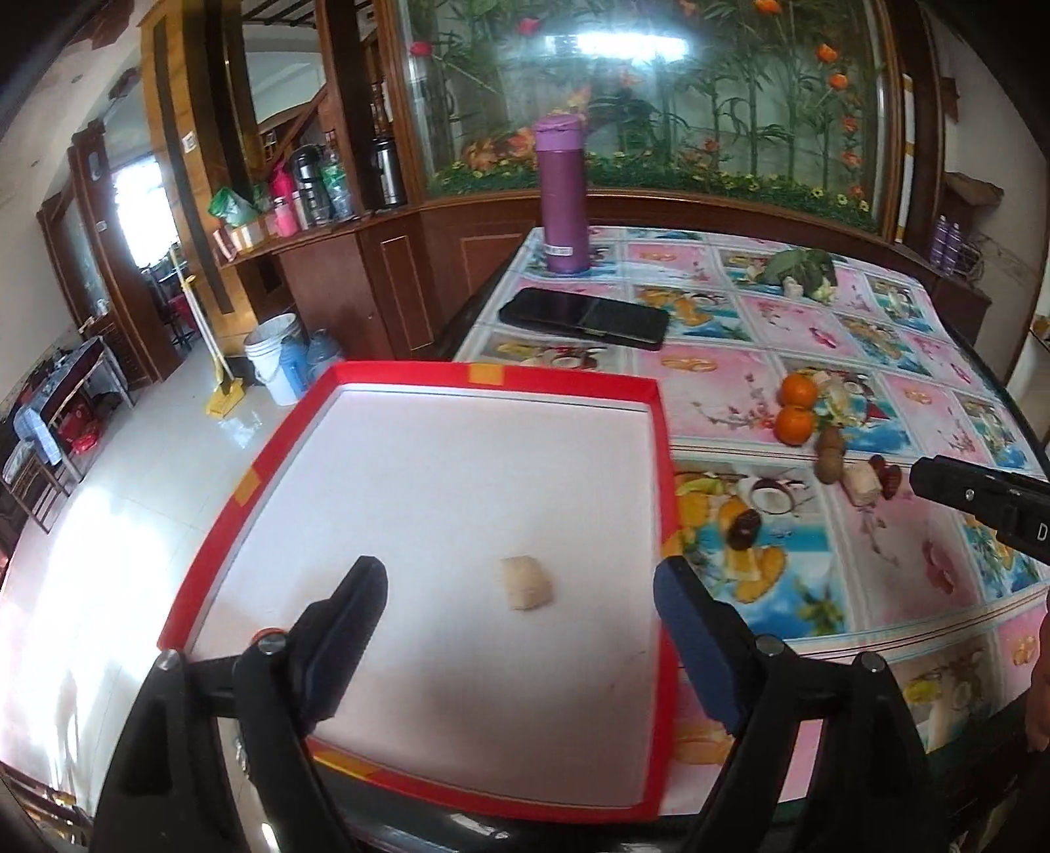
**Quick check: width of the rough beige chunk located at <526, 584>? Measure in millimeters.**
That'd be about 22 millimeters.

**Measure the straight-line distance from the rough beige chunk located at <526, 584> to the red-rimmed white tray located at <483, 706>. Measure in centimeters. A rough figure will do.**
Estimated: 6 centimeters.

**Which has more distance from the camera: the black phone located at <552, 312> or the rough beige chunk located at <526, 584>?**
My answer is the black phone.

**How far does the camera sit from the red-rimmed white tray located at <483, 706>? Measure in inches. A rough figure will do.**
6 inches, roughly.

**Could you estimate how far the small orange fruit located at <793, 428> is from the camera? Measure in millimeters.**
Maybe 242 millimeters.

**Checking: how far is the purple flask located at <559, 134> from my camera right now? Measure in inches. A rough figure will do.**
Close to 15 inches.

